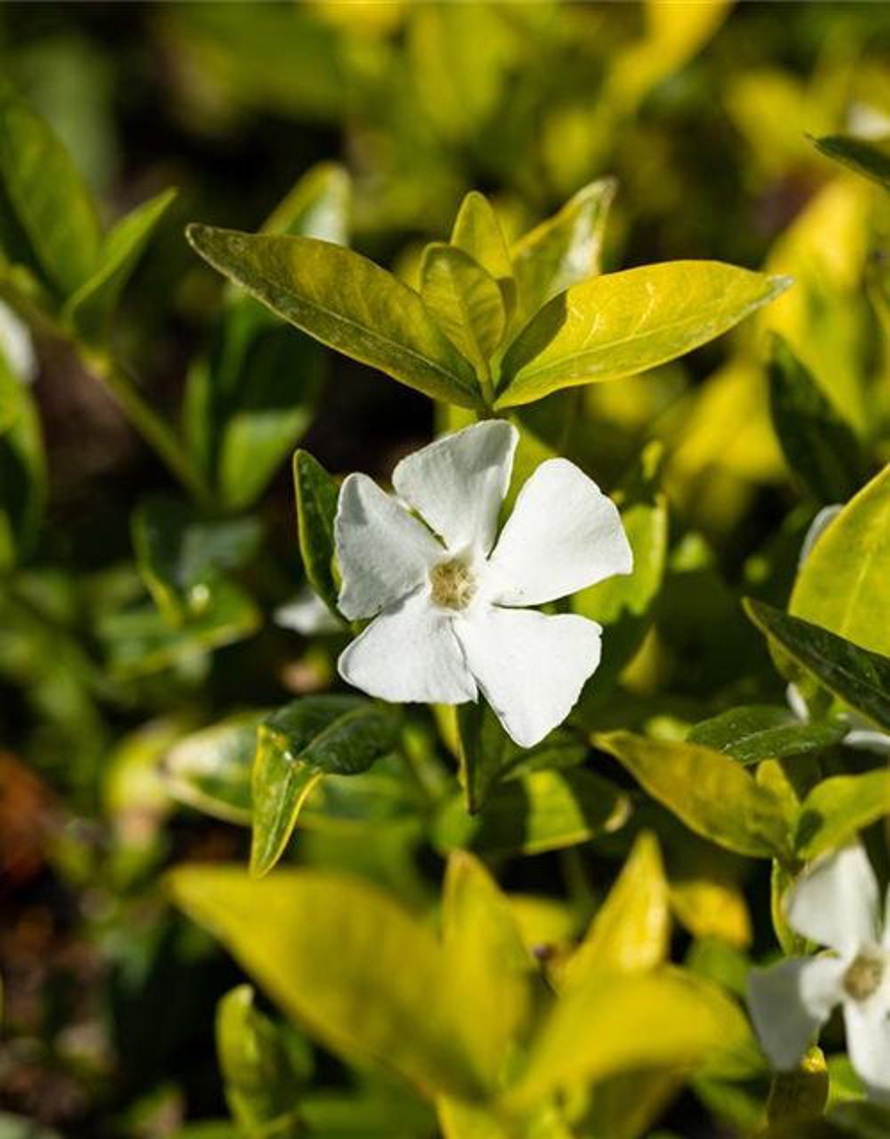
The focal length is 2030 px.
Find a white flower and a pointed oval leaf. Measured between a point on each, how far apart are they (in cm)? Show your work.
White flower: at (474, 581), depth: about 18.4 cm
Pointed oval leaf: at (339, 965), depth: about 15.5 cm
Gap across the image: about 3.1 cm
Depth gap = 18.4 - 15.5 = 2.9 cm
Straight-line distance = sqrt(gap across the image^2 + depth gap^2) = sqrt(3.1^2 + 2.9^2) = 4.2 cm
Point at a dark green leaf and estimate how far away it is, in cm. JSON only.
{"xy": [344, 305], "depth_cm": 17.3}
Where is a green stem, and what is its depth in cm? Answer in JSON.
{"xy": [150, 426], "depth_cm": 22.3}
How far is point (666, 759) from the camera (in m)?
0.168
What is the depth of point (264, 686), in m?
0.257
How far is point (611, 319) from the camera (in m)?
0.175
